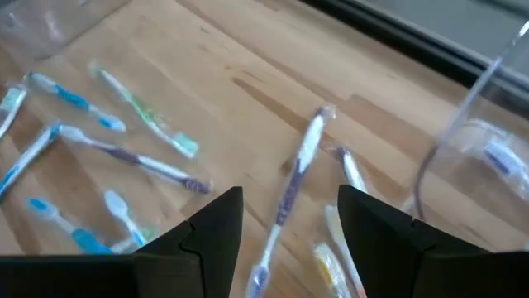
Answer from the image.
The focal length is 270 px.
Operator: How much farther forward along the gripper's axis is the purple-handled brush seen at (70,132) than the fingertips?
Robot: 19.5 centimetres
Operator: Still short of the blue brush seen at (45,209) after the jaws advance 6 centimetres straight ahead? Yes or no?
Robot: yes
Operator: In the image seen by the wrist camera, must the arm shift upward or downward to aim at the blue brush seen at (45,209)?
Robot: down
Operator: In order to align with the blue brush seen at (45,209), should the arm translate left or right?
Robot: left
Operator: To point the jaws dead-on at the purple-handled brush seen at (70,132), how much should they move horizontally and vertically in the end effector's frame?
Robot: left 23.9 centimetres / down 3.4 centimetres
